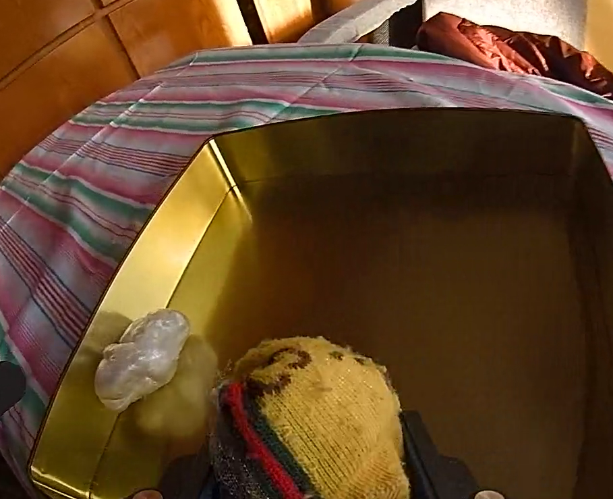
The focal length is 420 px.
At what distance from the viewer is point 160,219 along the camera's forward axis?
0.27 m

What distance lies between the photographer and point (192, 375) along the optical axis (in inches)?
8.94

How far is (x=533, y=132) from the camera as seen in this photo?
0.777ft

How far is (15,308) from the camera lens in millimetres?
338

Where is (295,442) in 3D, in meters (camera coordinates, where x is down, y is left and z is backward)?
(0.037, 0.002, -0.073)

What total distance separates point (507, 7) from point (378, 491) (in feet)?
3.14

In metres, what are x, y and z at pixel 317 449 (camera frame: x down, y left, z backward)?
(0.038, -0.002, -0.073)

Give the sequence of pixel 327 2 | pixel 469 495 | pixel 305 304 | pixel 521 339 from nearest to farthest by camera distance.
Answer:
pixel 469 495
pixel 521 339
pixel 305 304
pixel 327 2

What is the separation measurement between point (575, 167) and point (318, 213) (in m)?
0.18

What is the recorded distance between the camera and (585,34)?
625 millimetres

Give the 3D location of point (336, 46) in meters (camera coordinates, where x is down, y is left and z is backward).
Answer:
(-0.268, -0.038, -0.499)

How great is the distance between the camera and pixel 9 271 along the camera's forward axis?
393 mm

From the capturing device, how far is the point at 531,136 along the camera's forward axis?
23.9 cm

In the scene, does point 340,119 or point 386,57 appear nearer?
point 340,119

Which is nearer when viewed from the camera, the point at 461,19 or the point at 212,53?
the point at 461,19

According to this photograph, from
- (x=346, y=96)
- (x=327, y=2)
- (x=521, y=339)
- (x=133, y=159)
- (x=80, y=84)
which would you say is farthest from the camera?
(x=327, y=2)

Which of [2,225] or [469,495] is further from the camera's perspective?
[2,225]

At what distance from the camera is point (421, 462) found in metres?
0.08

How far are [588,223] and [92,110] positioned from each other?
78.8cm

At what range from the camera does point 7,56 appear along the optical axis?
1.963 feet

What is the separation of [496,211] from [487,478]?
0.546 ft

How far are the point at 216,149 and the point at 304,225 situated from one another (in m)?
0.10

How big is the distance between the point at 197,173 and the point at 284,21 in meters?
1.06
